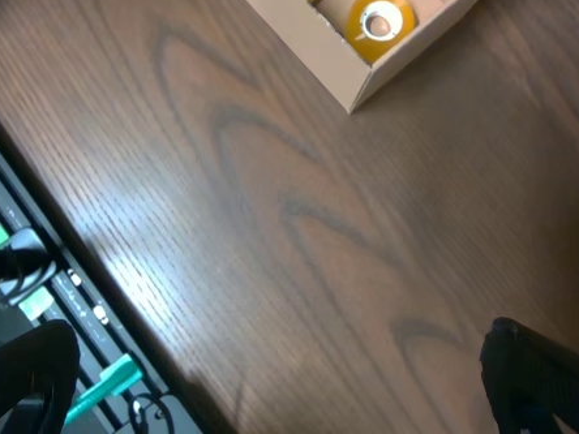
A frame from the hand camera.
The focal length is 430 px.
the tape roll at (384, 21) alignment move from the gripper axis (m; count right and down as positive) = 0.091, -0.058
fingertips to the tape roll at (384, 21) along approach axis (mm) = 318
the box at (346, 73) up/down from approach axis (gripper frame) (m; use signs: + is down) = -0.027
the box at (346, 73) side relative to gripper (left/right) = right
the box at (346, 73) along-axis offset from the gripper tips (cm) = 23.5
